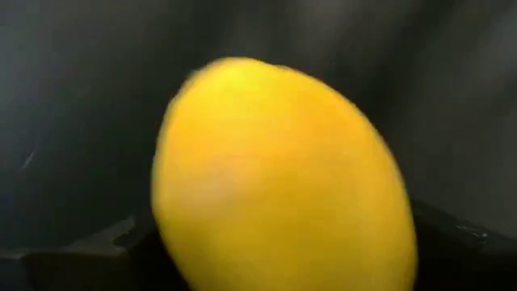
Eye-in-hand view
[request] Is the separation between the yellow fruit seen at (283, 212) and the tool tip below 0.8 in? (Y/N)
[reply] N
